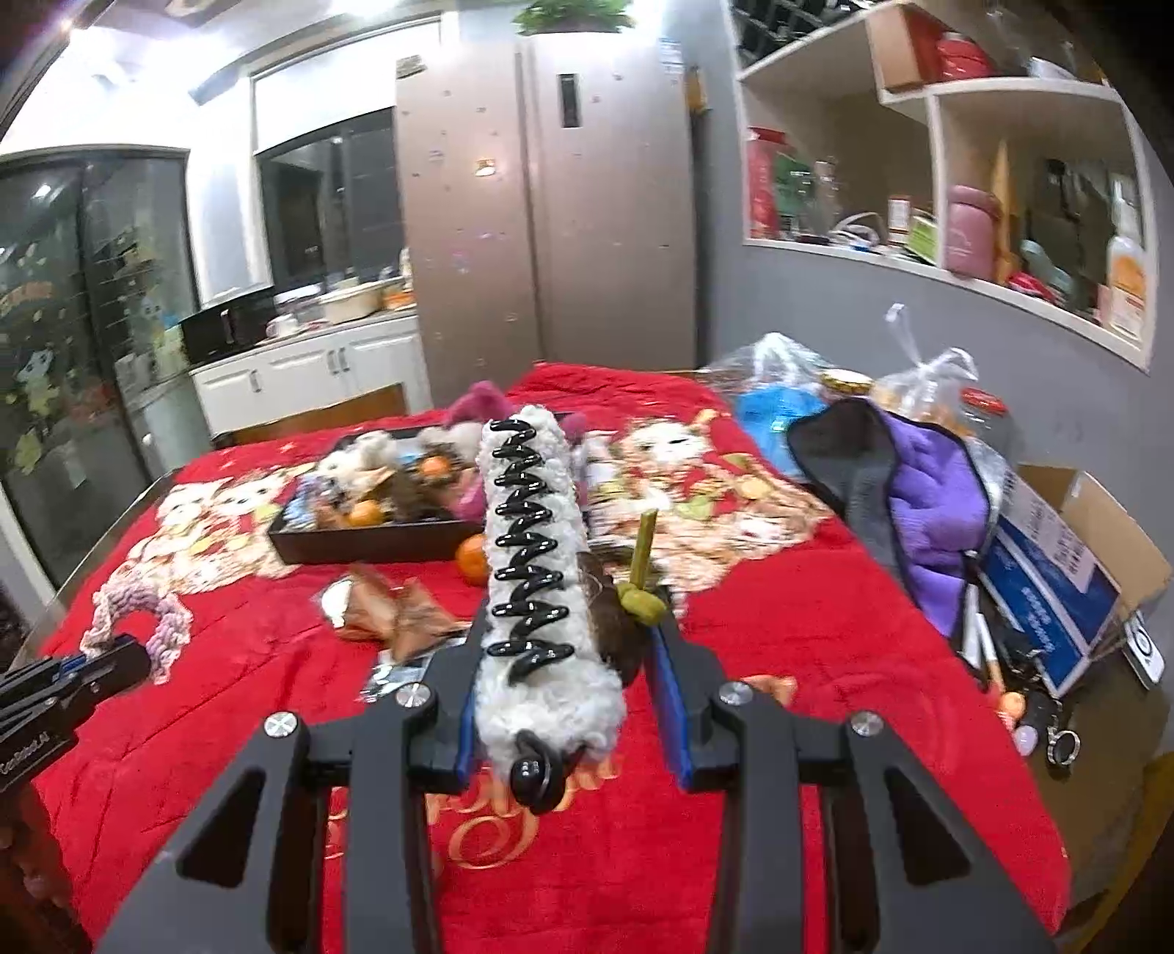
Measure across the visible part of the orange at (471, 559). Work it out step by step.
Physical size ≈ 3.7 cm
Edges: (469, 538), (474, 585)
Size in the image = √((474 - 469)² + (585 - 538)²) = 47 px
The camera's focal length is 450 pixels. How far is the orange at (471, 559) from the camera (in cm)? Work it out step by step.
Depth = focal length · physical size / size in the image = 450 · 3.7 / 47 = 35.4 cm
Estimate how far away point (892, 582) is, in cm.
28.9
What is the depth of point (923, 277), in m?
0.467
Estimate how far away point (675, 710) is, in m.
0.074
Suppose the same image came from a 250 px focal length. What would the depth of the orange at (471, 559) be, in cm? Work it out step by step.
Depth = focal length · physical size / size in the image = 250 · 3.7 / 47 = 19.7 cm
